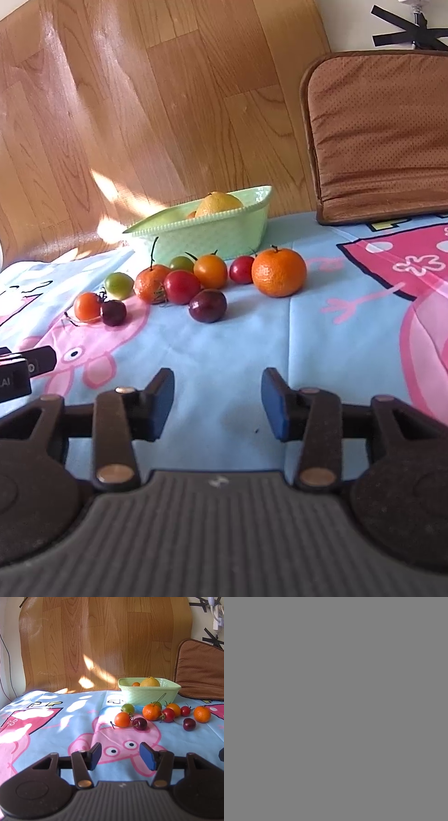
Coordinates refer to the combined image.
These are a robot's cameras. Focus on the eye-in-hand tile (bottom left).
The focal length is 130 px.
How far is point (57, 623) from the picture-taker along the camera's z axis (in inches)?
16.42

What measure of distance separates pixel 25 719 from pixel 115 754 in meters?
0.28

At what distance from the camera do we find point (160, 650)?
0.46 m

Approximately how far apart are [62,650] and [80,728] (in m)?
0.40

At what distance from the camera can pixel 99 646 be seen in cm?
46.3

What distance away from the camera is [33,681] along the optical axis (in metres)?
0.54

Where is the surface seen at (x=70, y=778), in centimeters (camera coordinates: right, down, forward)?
(-5.3, 8.6, 13.8)

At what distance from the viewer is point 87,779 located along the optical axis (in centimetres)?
6.2

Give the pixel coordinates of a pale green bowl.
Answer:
[149, 696]

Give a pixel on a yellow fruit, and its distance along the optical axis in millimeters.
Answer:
[150, 682], 378 millimeters

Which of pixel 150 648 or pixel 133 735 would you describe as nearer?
pixel 133 735

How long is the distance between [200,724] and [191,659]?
0.36m

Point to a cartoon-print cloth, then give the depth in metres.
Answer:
(54,735), 0.230 metres

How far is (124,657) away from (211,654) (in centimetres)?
40.7

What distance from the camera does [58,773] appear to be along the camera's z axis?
0.230 ft

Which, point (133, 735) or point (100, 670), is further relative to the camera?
point (100, 670)

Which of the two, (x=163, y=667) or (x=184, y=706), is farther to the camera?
(x=163, y=667)

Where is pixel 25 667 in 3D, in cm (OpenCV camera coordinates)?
(-43.2, -21.1, 50.9)

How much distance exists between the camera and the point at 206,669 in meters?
0.45

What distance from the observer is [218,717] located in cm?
24.6
